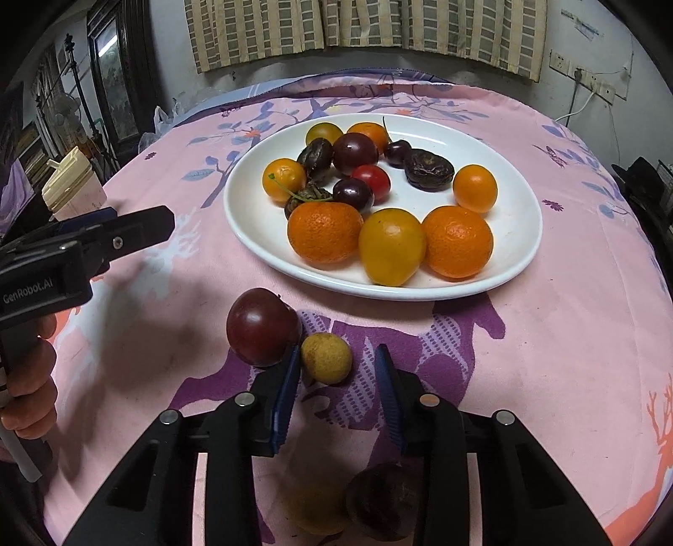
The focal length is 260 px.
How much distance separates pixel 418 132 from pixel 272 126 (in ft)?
0.70

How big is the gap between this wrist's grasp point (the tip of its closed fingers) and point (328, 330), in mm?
18

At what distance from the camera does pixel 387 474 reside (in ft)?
0.26

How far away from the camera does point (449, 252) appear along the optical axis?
0.414 ft

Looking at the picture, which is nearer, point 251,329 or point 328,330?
point 251,329

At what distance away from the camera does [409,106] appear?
0.35 m

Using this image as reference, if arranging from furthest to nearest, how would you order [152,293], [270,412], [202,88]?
[202,88]
[152,293]
[270,412]

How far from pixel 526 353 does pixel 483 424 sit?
8.2cm

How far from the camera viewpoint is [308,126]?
0.803 ft

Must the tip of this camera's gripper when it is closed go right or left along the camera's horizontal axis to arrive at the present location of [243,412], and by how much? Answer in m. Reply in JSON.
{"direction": "left", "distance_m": 0.031}

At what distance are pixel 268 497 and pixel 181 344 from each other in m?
0.11

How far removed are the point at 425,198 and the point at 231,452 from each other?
0.690 feet

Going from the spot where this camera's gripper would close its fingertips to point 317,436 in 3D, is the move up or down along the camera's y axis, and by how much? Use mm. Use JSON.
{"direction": "down", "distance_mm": 37}

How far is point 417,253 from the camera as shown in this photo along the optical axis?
0.406 feet

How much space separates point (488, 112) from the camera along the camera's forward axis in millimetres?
362

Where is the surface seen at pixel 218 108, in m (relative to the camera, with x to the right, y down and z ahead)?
(-0.252, -0.375, 0.410)

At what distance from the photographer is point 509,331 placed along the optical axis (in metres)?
0.13

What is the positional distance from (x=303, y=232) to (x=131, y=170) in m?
0.43

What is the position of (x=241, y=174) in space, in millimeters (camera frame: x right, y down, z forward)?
(-81, -94, 193)

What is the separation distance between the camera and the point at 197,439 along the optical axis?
0.206 ft

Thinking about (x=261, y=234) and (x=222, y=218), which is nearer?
(x=261, y=234)

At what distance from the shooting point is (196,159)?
0.962 ft

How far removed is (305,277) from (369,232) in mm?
39

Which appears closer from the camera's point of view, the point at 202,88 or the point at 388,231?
the point at 388,231

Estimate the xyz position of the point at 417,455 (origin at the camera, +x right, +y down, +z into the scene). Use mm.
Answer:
(24, 52, 64)

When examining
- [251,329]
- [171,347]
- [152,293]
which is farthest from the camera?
[152,293]

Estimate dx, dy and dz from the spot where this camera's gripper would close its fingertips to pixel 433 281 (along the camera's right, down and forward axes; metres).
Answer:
(0.054, -0.039, 0.015)
